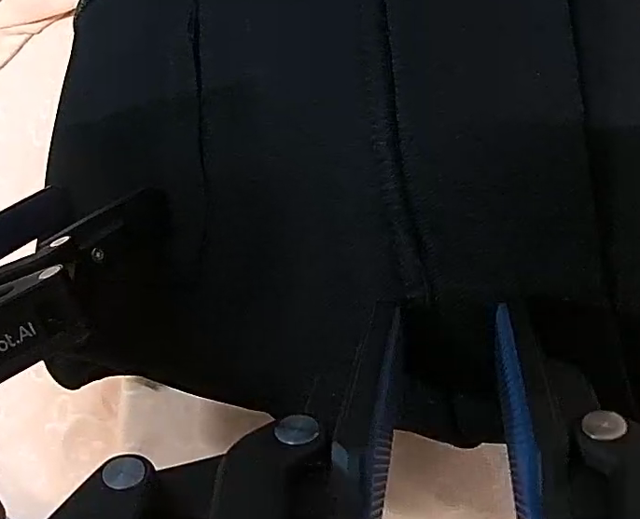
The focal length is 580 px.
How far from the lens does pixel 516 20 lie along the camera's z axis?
11.3 cm

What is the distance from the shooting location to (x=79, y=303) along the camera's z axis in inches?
6.82

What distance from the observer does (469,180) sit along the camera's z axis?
122 mm

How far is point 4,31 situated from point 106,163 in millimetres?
307

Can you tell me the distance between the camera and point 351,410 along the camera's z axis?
0.089 metres

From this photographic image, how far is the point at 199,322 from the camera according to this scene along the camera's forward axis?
19.2 cm

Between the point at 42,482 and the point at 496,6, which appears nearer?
the point at 496,6

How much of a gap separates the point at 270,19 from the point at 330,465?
12.7 centimetres

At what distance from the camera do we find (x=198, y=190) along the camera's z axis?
187mm

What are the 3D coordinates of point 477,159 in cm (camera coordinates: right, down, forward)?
(3.4, -2.2, 12.0)

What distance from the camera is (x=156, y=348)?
0.206m

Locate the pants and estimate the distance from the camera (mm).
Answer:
[475,52], 118 mm

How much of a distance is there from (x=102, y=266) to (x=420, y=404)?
0.373 ft

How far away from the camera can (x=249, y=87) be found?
16.6cm

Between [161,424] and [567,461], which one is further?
[161,424]

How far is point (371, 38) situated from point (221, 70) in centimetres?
6.1

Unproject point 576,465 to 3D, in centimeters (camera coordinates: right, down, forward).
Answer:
(3.4, 3.1, 7.3)

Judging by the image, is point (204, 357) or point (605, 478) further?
point (204, 357)
